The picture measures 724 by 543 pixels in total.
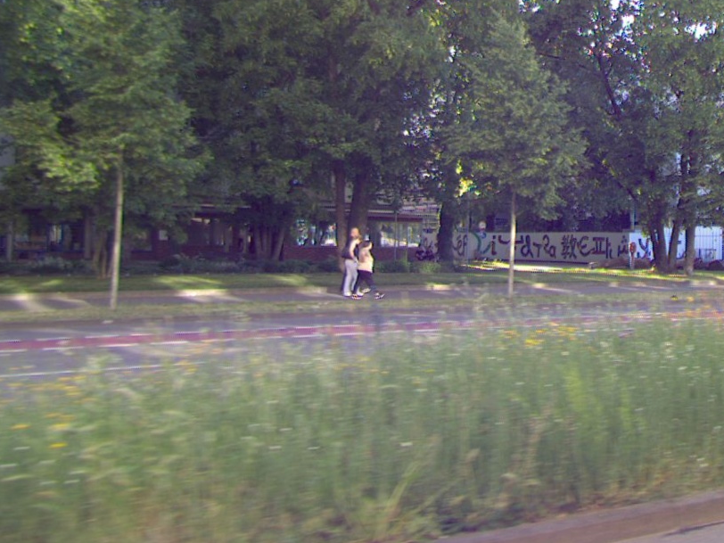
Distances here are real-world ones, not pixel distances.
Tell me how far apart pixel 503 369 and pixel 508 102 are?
56.6 feet

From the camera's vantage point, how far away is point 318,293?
23214 mm

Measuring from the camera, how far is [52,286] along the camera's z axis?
23843mm

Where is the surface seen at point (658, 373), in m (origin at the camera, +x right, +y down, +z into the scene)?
(2.00, 0.67, 5.72)

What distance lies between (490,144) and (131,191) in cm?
968

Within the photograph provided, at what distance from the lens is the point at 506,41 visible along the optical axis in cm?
2294

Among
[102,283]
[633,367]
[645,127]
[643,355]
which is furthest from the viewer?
[645,127]

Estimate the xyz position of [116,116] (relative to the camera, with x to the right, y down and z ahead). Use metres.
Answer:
(-5.09, -3.19, 19.87)

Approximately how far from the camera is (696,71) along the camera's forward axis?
30.8m

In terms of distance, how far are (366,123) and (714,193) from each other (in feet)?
37.2

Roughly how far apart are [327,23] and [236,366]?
72.5ft

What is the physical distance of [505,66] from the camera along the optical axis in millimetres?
22731

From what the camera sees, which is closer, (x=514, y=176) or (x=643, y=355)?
(x=643, y=355)

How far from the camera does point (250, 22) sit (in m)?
26.2

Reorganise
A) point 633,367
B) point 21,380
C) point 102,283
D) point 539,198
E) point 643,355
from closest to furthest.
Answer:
point 633,367 → point 643,355 → point 21,380 → point 539,198 → point 102,283

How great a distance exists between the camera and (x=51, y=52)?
21.8m

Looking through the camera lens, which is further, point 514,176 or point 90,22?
point 514,176

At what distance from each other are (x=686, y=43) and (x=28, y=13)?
75.2ft

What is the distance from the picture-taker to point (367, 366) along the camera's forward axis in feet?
18.8

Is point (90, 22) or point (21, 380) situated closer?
point (21, 380)

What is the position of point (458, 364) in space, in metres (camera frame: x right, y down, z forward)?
(0.66, 0.60, 5.95)

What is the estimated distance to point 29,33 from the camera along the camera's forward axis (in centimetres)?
2123

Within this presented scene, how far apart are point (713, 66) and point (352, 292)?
19.9 metres
